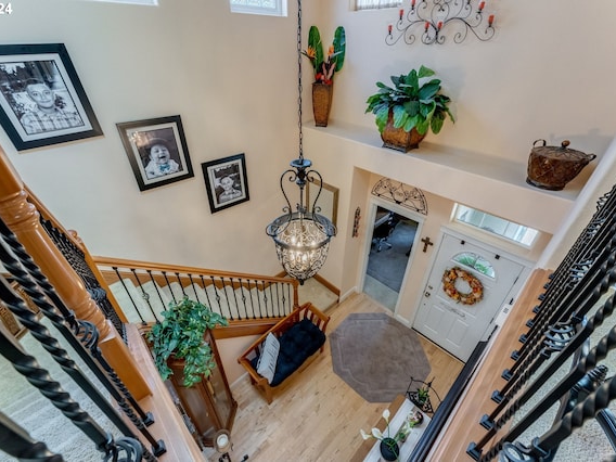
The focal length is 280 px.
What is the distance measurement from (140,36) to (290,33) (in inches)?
68.7

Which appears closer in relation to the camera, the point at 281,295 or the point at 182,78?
the point at 182,78

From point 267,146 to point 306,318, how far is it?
263 centimetres

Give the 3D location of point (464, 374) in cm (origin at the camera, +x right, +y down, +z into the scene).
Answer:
(130, 119, 231)

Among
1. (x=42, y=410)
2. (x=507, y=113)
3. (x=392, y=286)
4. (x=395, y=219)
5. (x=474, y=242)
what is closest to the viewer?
(x=42, y=410)

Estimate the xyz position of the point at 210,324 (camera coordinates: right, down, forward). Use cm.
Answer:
(-89, 86, 257)

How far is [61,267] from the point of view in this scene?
1.23 m

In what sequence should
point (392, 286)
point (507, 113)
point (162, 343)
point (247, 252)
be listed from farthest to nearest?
point (392, 286), point (247, 252), point (507, 113), point (162, 343)

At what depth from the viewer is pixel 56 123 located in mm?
2350

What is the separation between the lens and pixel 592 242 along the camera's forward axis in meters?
1.08

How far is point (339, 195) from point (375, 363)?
8.55 feet

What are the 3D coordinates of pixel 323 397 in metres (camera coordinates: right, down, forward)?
(0.22, 2.28, 3.82)

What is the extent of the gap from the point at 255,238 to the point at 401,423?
3053 mm

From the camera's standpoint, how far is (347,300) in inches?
206

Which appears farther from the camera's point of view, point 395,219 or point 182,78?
point 395,219

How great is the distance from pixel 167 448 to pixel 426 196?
364 cm

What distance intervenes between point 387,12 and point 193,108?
2.45 metres

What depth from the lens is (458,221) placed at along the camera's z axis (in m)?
3.65

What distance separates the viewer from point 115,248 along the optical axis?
117 inches

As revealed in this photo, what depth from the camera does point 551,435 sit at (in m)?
0.57

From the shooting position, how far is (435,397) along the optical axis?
3.83 meters

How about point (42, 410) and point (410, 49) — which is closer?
point (42, 410)

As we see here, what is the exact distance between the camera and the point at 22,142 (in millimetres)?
2238
